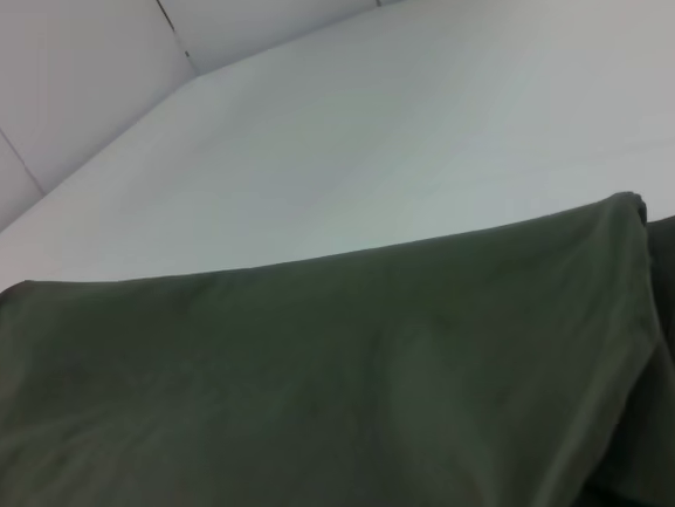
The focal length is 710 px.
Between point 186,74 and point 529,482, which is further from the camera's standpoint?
point 186,74

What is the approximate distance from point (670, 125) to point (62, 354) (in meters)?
0.412

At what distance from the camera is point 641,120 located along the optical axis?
42.5cm

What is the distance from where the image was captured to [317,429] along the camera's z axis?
30.0 cm

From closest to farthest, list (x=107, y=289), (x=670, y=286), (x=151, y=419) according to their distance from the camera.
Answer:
(x=670, y=286) < (x=151, y=419) < (x=107, y=289)

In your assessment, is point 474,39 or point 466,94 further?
point 474,39

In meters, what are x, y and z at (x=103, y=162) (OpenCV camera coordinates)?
(-0.339, -0.132, 1.030)

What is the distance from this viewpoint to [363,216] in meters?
0.485

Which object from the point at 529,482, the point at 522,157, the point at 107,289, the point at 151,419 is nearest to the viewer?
the point at 529,482

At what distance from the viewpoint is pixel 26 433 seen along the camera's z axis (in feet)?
1.363

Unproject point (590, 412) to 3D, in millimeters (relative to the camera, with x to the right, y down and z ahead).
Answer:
(86, 54, 243)

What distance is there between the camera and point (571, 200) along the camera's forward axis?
0.381m

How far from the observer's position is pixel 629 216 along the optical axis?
1.082 feet

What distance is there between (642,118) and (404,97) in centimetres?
27.2

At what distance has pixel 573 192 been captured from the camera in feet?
1.272

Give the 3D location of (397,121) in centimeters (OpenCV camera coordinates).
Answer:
(5.2, -11.5, 61.6)

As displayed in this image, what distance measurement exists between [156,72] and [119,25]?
94 millimetres

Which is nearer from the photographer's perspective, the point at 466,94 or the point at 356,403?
the point at 356,403

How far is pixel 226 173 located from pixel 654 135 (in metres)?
0.424

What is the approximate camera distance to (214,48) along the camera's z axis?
3.973 feet

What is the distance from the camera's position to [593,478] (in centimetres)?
22.3

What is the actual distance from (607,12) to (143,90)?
2.635ft

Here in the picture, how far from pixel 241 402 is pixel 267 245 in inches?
7.33
